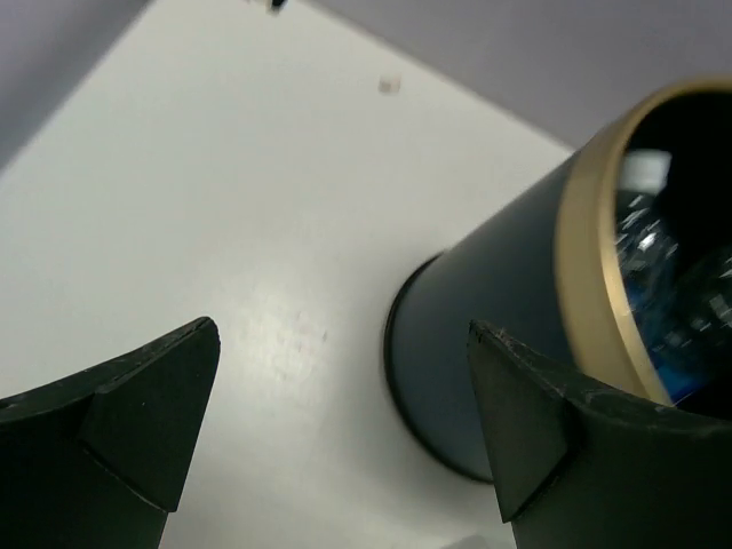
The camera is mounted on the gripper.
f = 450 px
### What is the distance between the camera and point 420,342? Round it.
34 cm

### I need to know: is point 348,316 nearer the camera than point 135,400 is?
no

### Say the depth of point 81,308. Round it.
38 cm

